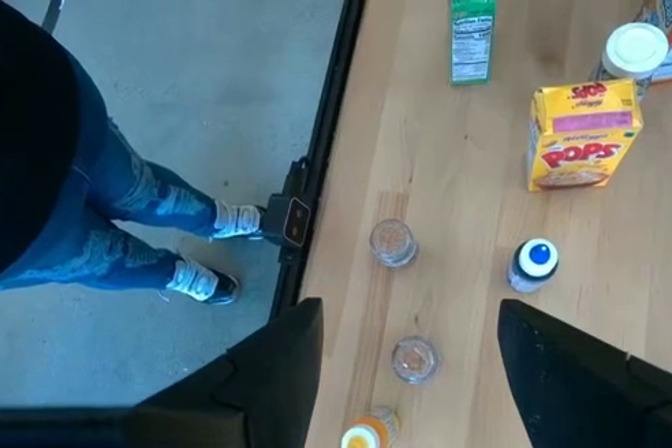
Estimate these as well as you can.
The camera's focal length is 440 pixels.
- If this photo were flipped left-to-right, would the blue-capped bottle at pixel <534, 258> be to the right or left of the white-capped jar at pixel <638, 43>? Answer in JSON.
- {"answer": "right"}
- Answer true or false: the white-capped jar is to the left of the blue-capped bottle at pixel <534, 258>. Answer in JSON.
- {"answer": "false"}
